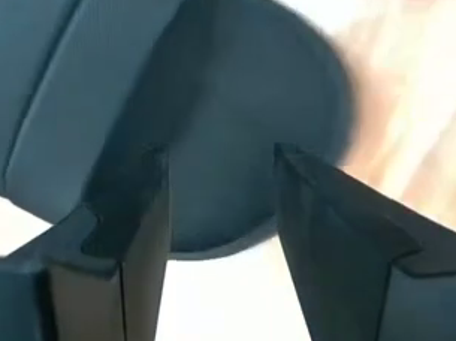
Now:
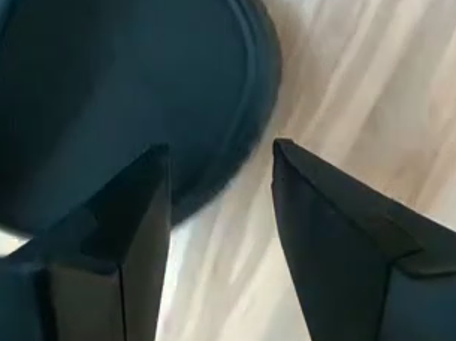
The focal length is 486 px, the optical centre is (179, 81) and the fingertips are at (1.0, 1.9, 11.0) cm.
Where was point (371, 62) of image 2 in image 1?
[430, 110]
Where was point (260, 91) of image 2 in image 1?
[333, 132]
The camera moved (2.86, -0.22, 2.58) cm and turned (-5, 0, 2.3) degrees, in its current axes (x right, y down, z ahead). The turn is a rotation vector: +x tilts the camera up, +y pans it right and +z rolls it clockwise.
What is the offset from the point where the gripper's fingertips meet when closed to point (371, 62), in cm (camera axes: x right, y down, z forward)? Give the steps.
In image 1: (430, 110)
Lens distortion: small
With the camera's turn undone = (430, 110) rotated by (5, 0, -2.3) degrees = (430, 57)
Shift in x = 430 - 371 = 59 px
Pixels from centre = 430 - 179 = 251 px
Depth = (focal length * move right - pixels from centre * move ahead) / shift = (486 * 2.86 - 251 * 2.58) / 59 = (1389.96 - 647.58) / 59 = 742.38 / 59 = 12.6 cm
Right of the camera = (x - centre x) * depth / focal length = (371 - 179) * 12.6 / 486 = 5.0 cm
Down from the camera = (y - centre y) * depth / focal length = (62 - 81) * 12.6 / 486 = -0.5 cm
Offset = (right, down, depth) - fingertips = (5.0, -0.5, 12.6) - (1.0, 1.9, 11.0) = (4.0, -2.4, 1.6) cm
Between the fingers? no
